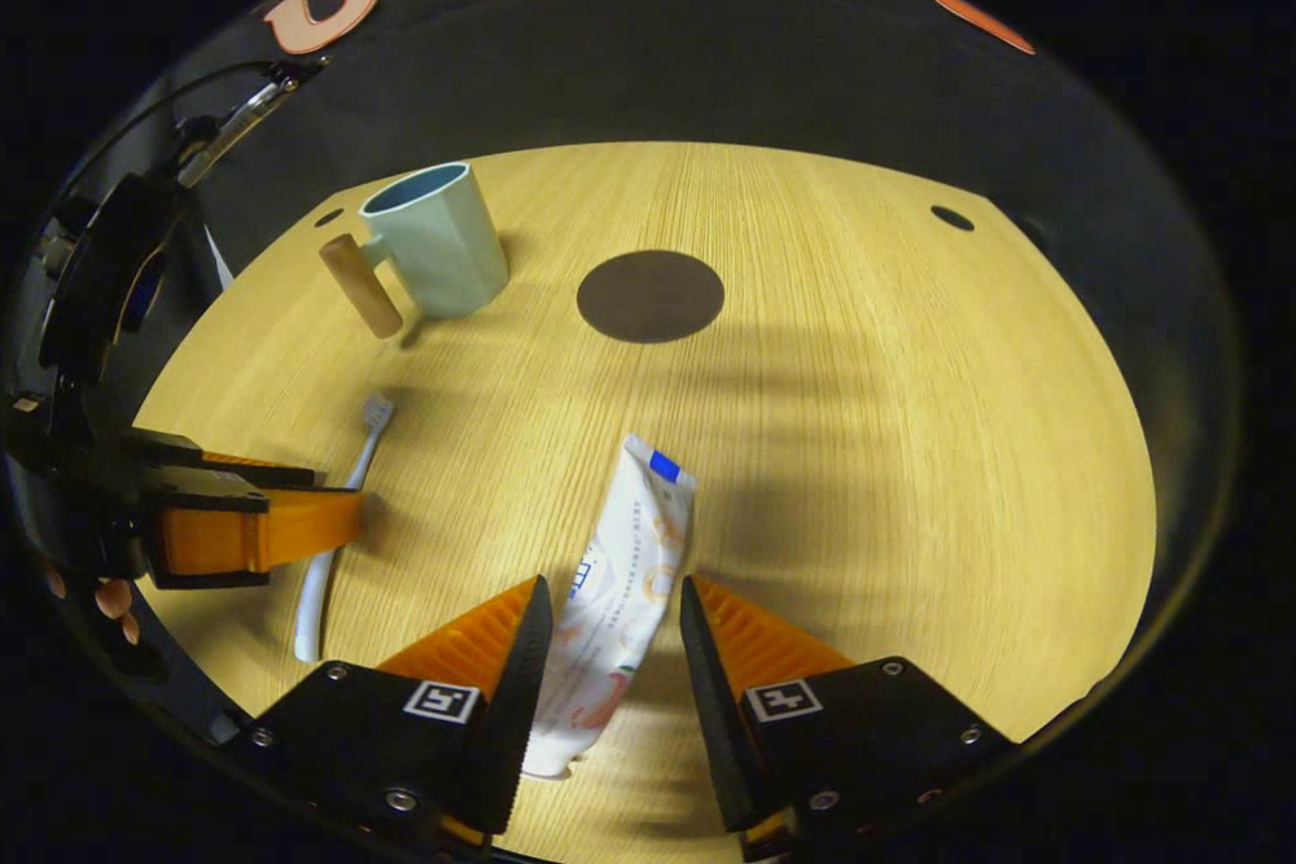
Is the dark brown round coaster located at column 651, row 297 too wide relative to a 2in gripper opening?
Yes.
For the round wooden handle to end up at the dark brown round coaster located at column 651, row 297, does it shift right or left?
Right.
